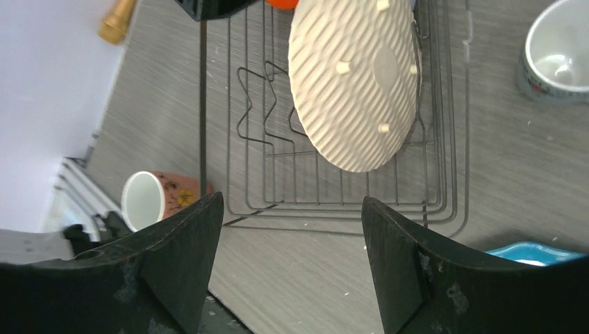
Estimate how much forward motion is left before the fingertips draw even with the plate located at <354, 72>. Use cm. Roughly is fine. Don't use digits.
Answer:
Twelve centimetres
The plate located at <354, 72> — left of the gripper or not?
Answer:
No
